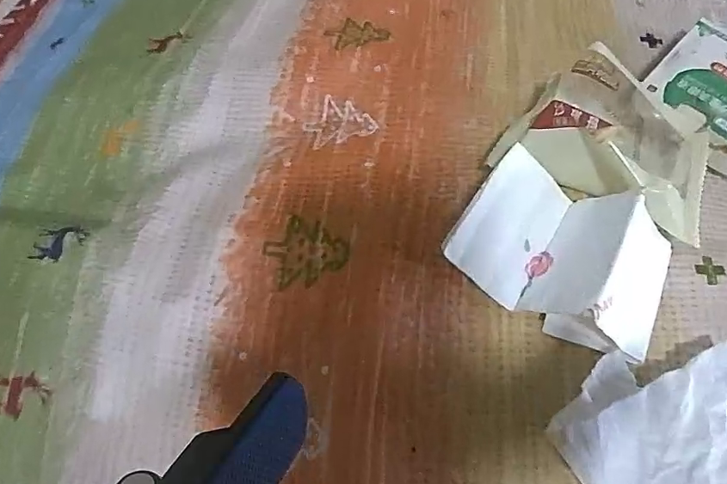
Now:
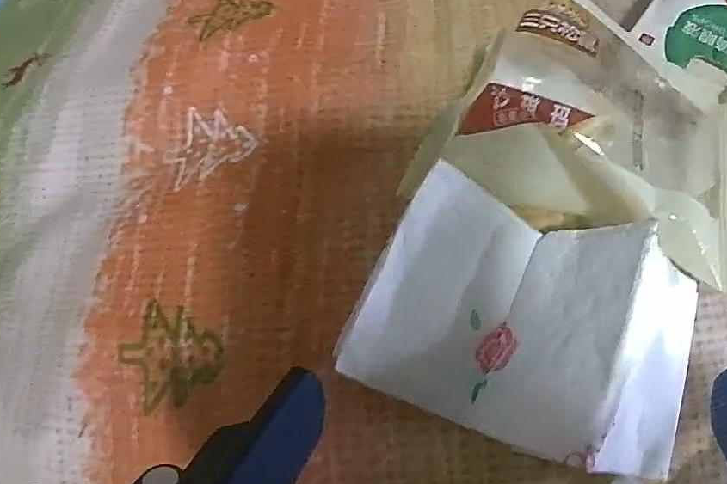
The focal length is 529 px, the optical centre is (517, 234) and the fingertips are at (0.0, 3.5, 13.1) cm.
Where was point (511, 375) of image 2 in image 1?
[547, 279]
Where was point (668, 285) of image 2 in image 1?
[650, 235]
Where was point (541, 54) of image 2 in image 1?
[581, 90]
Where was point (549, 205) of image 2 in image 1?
[578, 187]
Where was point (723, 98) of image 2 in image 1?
[699, 130]
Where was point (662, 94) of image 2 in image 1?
[658, 124]
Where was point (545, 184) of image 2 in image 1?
[578, 170]
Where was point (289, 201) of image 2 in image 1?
[402, 166]
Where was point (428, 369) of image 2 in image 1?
[495, 272]
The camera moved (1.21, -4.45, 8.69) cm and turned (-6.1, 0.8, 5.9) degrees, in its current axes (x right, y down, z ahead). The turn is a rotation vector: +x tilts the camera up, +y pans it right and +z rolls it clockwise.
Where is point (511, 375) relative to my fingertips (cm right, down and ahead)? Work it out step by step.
Same point in image 1: (547, 279)
Lens distortion: small
With the camera's turn undone = (547, 279) rotated by (6.1, -0.8, -5.9) degrees = (541, 220)
Disparity in y = 220 − 375 = -155 px
Pixels from centre = 220 − 234 = -14 px
Depth = (focal length × move down − pixels from centre × move ahead) ÷ disparity = (529 × (-4.45) − (-14) × 8.69) ÷ (-155) = (-2354.05 − (-121.66)) ÷ (-155) = -2232.39 ÷ (-155) = 14.4 cm
Right of the camera = (x − centre x) × depth ÷ focal length = (511 − 517) × 14.4 ÷ 529 = -0.2 cm
Down from the camera = (y − centre y) × depth ÷ focal length = (375 − 234) × 14.4 ÷ 529 = 3.8 cm
Offset = (right, down, depth) − fingertips = (-0.2, 3.8, 14.4) − (0.0, 3.5, 13.1) = (-0.2, 0.3, 1.3) cm
Between the fingers? maybe
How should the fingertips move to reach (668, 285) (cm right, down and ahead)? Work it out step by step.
Same point in image 1: (650, 235)
Lens distortion: small
With the camera's turn undone = (650, 235) rotated by (6.1, -0.8, -5.9) degrees = (640, 165)
Disparity in y = 165 − 285 = -120 px
Pixels from centre = 165 − 234 = -69 px
Depth = (focal length × move down − pixels from centre × move ahead) ÷ disparity = (529 × (-4.45) − (-69) × 8.69) ÷ (-120) = (-2354.05 − (-599.61)) ÷ (-120) = -1754.44 ÷ (-120) = 14.6 cm
Right of the camera = (x − centre x) × depth ÷ focal length = (668 − 517) × 14.6 ÷ 529 = 4.2 cm
Down from the camera = (y − centre y) × depth ÷ focal length = (285 − 234) × 14.6 ÷ 529 = 1.4 cm
Offset = (right, down, depth) − fingertips = (4.2, 1.4, 14.6) − (0.0, 3.5, 13.1) = (4.2, -2.1, 1.5) cm
Between the fingers? no
